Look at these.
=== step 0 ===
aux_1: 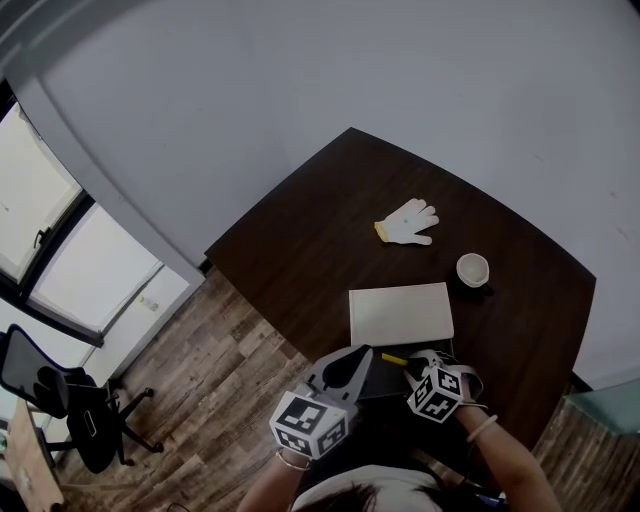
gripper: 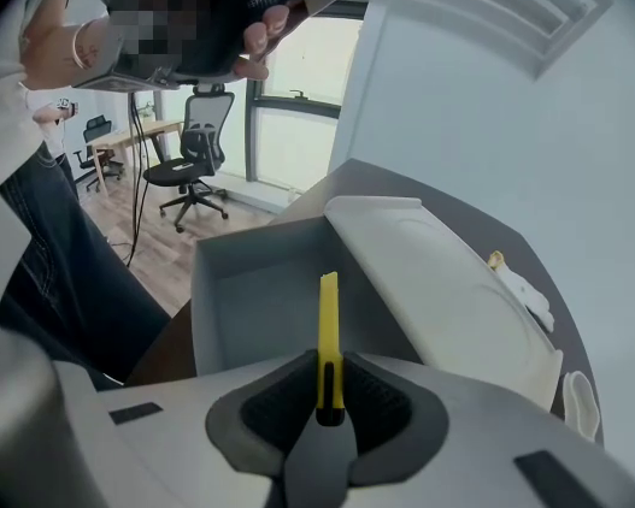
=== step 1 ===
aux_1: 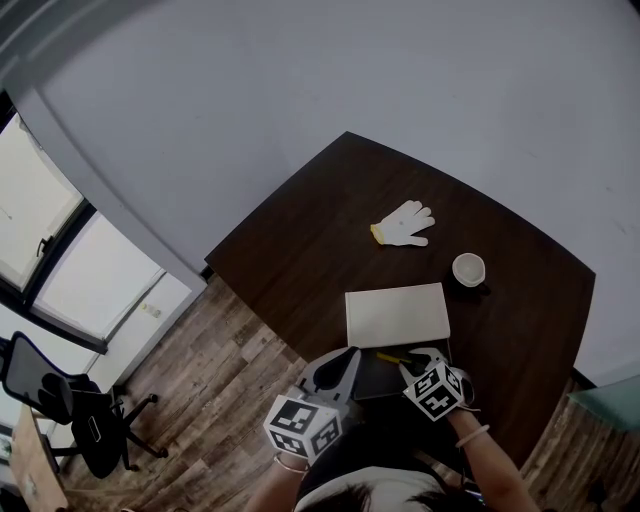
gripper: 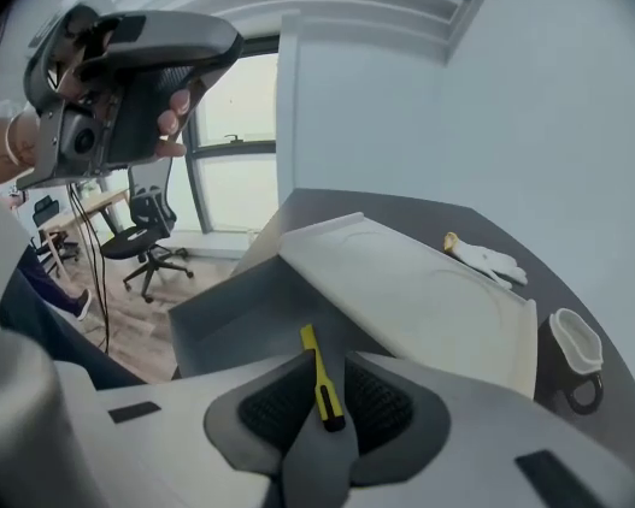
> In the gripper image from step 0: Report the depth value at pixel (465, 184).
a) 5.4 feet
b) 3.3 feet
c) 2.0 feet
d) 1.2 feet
b
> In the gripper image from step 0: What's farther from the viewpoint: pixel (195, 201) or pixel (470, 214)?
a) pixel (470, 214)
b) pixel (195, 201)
b
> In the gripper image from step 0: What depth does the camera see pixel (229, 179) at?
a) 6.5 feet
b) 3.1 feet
a
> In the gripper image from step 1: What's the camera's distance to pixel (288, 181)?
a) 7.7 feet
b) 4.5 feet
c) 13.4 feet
b
